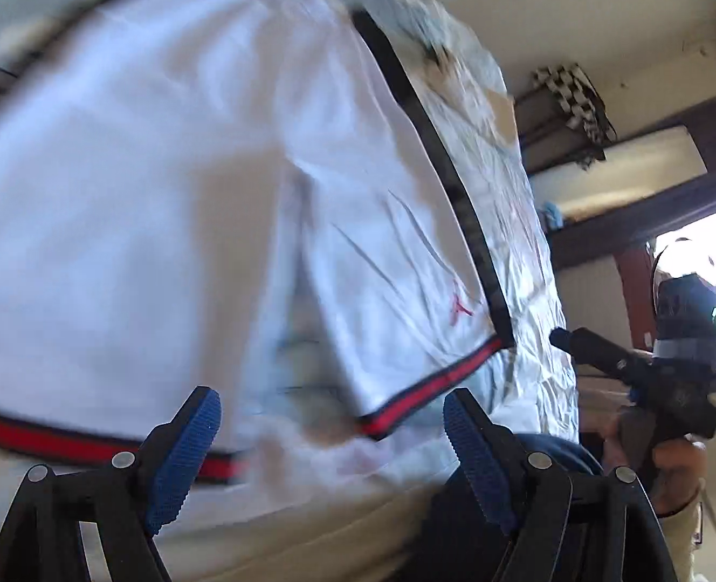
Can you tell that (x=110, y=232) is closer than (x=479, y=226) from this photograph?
Yes

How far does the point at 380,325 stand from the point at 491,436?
250 mm

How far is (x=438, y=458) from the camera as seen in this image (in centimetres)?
34.5

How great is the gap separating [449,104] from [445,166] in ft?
0.607

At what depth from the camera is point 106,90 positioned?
6.90 inches

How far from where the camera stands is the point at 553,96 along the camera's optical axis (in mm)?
1202

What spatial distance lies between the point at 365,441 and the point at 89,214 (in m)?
0.298

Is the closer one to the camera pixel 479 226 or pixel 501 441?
pixel 501 441

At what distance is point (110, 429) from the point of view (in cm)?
14.9

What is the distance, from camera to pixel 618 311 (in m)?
1.393

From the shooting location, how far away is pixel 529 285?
0.592 metres

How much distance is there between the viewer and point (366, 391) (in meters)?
0.302

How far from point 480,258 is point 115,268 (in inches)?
18.40

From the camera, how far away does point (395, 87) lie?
45.3cm

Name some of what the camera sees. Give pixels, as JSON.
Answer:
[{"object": "rumpled pale bedsheet", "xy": [525, 235]}, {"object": "bed", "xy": [525, 267]}]

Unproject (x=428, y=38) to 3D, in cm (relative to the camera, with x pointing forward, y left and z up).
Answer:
(53.0, -15.7, 52.6)

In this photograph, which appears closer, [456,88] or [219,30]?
[219,30]

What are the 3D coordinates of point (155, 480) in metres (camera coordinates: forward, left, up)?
(0.057, 0.047, -0.044)
